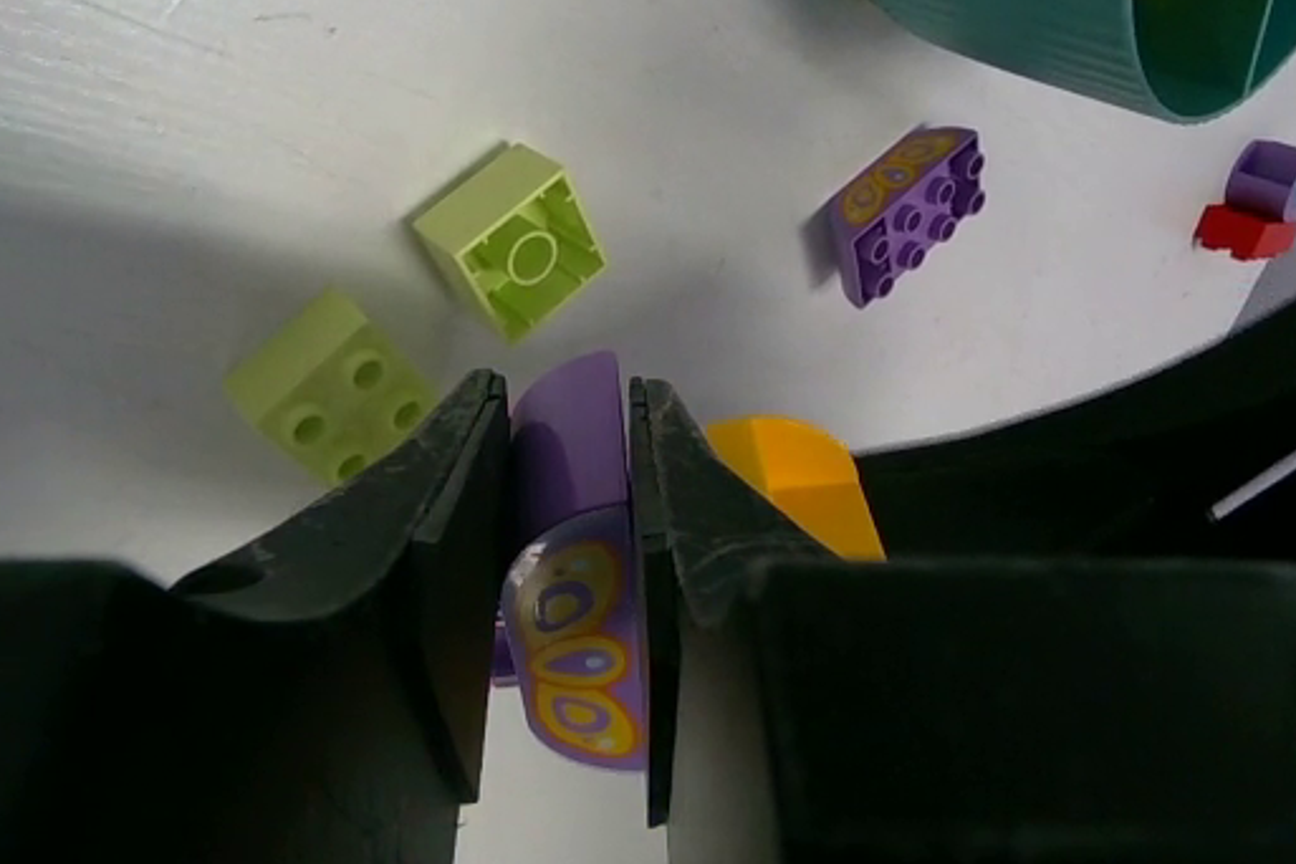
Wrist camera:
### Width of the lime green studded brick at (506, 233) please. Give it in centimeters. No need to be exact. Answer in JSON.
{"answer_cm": 3}

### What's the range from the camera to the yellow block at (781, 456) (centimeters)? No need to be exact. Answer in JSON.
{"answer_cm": 15}

